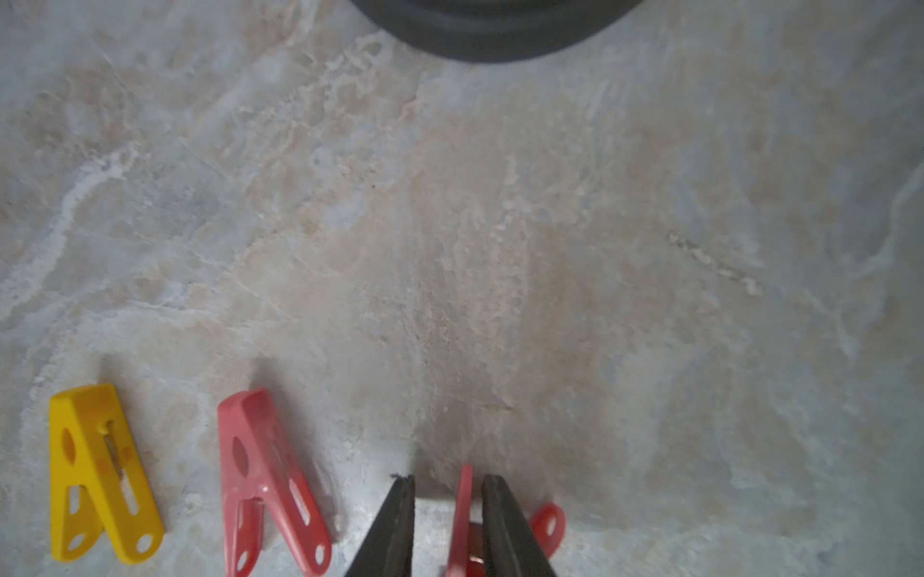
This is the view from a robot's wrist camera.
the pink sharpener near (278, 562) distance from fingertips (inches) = not in this picture
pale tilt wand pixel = no pale tilt wand in this image
red clothespin (x, y) = (465, 499)
the yellow clothespin near (100, 475) z-depth (inches) = 4.0
